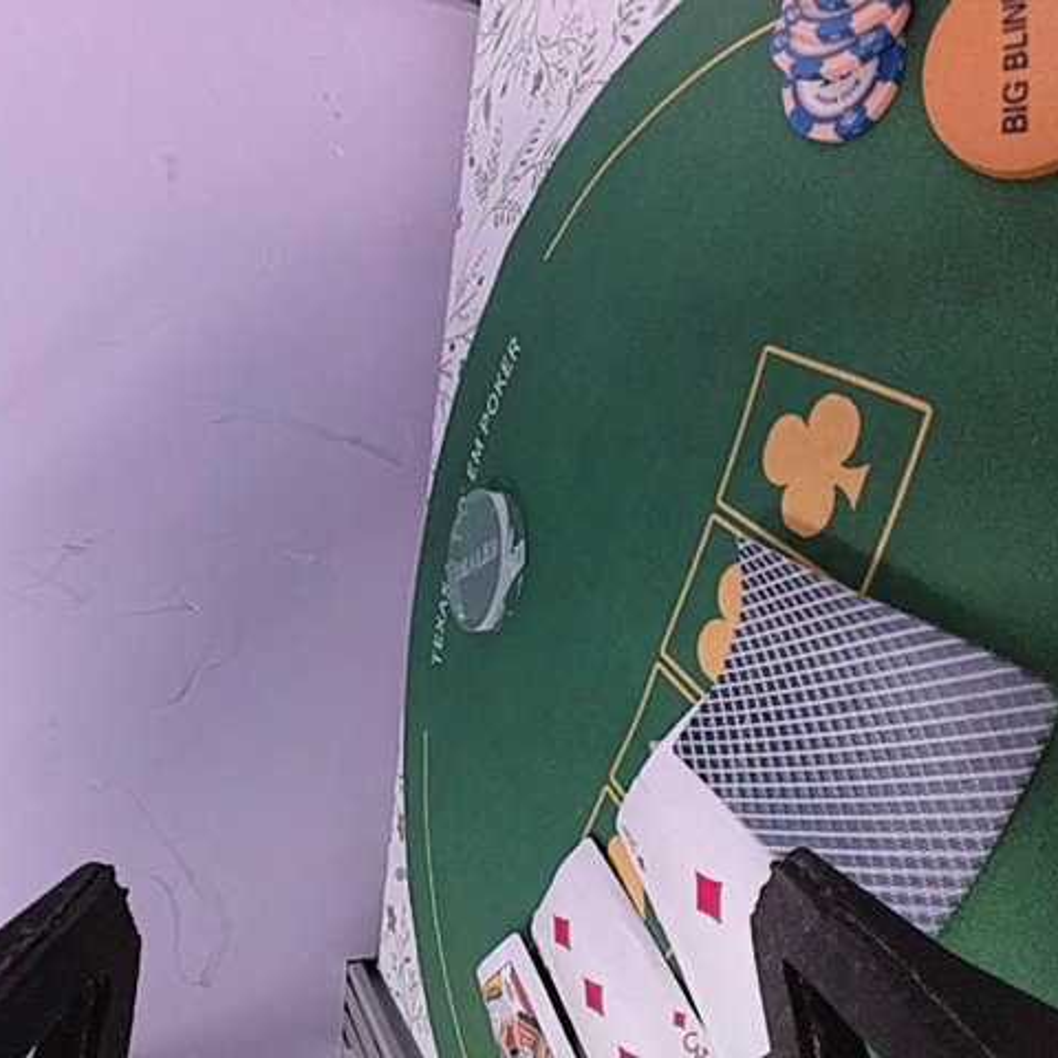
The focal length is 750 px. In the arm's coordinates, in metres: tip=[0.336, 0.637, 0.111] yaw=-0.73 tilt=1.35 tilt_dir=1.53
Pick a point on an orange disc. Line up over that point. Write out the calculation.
Orange disc: at (1012, 98)
Going straight down, the gripper lands at: (879, 842)
Error right in the image ≈ 0.082 m
Error up in the image ≈ 0.119 m
Image right, in the arm's axes = (cos(yaw), sin(yaw)) = (cos(-0.73), sin(-0.73)) = (0.745, -0.667)
Image up, in the arm's axes = (-sin(yaw), cos(yaw)) = (0.667, 0.745)
Move = error right × image right + error up × image up = 0.082 × (0.745, -0.667) + 0.119 × (0.667, 0.745) = (0.140, 0.034) m
Goal = tip + move = (0.336, 0.637) + (0.140, 0.034) = (0.476, 0.671) m
Length of the move = √(0.140² + 0.034²) = 0.144 m
Already lined up (within 0.02 m)? 0.144 ≥ 0.02, so no
